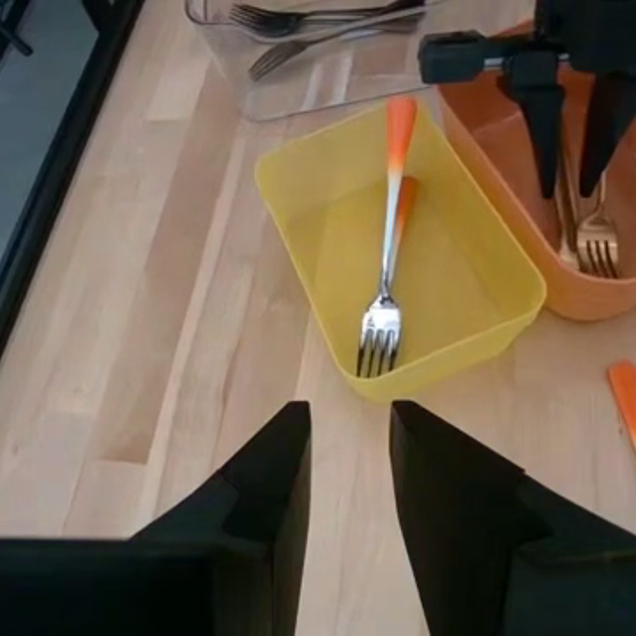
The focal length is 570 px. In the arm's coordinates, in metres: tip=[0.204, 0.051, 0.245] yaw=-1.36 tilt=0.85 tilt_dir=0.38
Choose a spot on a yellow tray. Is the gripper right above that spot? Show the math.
Yellow tray: pixel (308, 196)
Spot straight below the gripper: (396, 560)
Error right in the picture ≈ -0.046 m
Error up in the picture ≈ 0.258 m
Picture right, in the arm's axes = (cos(yaw), sin(yaw)) = (cos(-1.36), sin(-1.36)) = (0.209, -0.978)
Picture up, in the arm's axes = (-sin(yaw), cos(yaw)) = (0.978, 0.209)
Move = error right × picture right + error up × picture up = -0.046 × (0.209, -0.978) + 0.258 × (0.978, 0.209) = (0.243, 0.099) m
Target = tip + move = (0.204, 0.051) + (0.243, 0.099) = (0.447, 0.150) m
Length of the move = √(0.243² + 0.099²) = 0.262 m
Lined up (within 0.02 m)? 0.262 ≥ 0.02, so no
